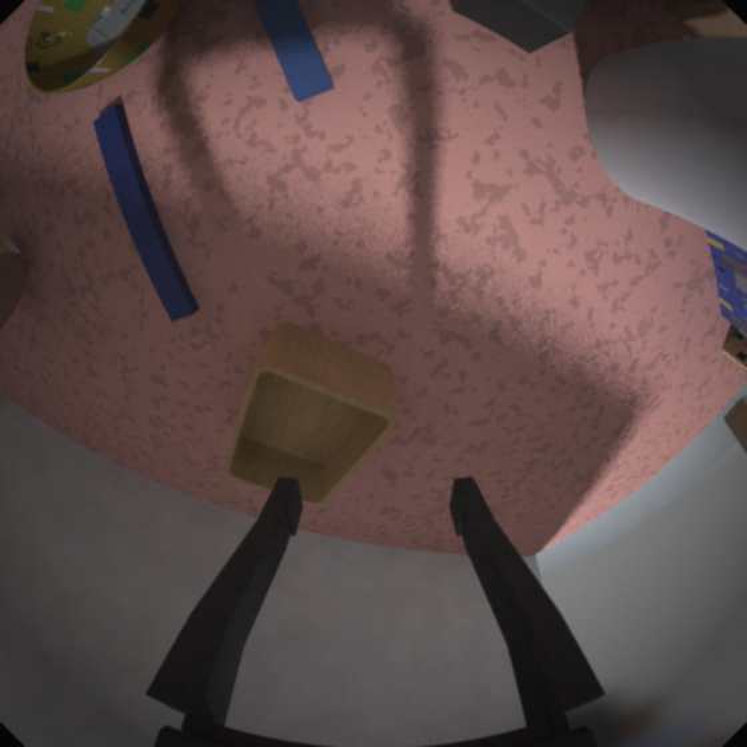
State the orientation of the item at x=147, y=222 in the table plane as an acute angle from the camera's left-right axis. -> about 78 degrees
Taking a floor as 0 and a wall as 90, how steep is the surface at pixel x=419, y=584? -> about 90 degrees
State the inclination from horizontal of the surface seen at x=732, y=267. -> about 90 degrees
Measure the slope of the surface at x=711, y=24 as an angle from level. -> about 90 degrees
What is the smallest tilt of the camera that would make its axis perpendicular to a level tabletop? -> about 39 degrees
